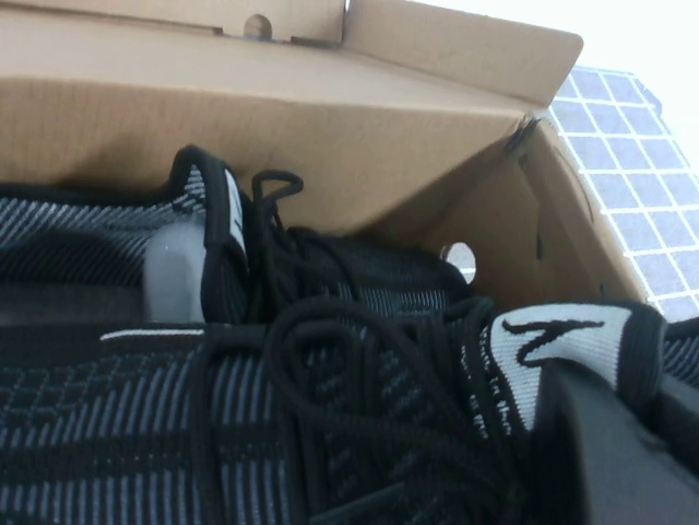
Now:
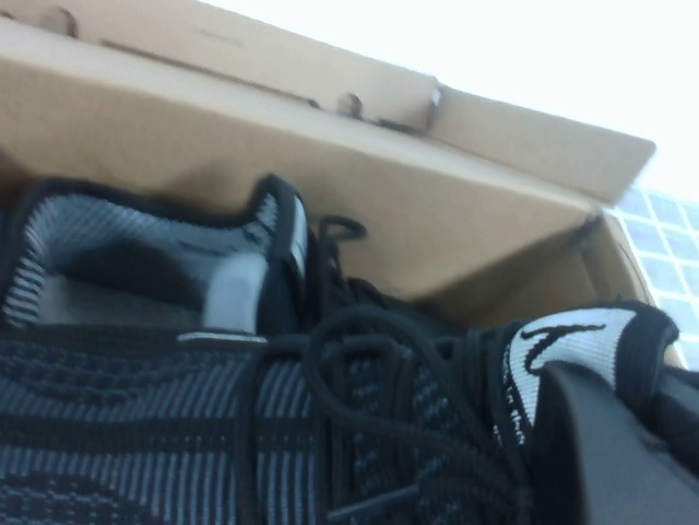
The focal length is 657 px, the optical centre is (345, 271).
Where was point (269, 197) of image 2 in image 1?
[194, 168]
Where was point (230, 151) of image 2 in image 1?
[140, 121]
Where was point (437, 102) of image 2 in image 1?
[348, 8]
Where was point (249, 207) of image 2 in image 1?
[173, 180]
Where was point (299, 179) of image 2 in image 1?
[221, 137]
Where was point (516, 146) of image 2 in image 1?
[437, 51]
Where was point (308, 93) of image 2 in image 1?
[212, 22]
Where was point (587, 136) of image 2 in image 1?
[508, 35]
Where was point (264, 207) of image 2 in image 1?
[190, 178]
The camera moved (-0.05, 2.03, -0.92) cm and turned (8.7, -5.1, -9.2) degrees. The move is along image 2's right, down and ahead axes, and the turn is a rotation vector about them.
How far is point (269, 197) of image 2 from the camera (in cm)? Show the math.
Match in image 1: (194, 168)
Lens distortion: small
Corrected for the turn = (194, 168) rotated by (-8.7, 5.1, 9.2) degrees = (266, 252)
Disparity in y = 252 − 197 = 55 px
Pixels from centre = 252 − 271 = -19 px
Depth = (focal length × move down − pixels from centre × move ahead) / disparity = (657 × 2.03 − (-19) × (-0.92)) / 55 = (1333.71 − 17.48) / 55 = 1316.23 / 55 = 23.9 cm
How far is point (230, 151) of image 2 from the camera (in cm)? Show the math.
Match in image 1: (140, 121)
Lens distortion: small
Corrected for the turn = (140, 121) rotated by (-8.7, 5.1, 9.2) degrees = (224, 200)
Disparity in y = 200 − 151 = 49 px
Pixels from centre = 200 − 271 = -71 px
Depth = (focal length × move down − pixels from centre × move ahead) / disparity = (657 × 2.03 − (-71) × (-0.92)) / 49 = (1333.71 − 65.32) / 49 = 1268.39 / 49 = 25.9 cm
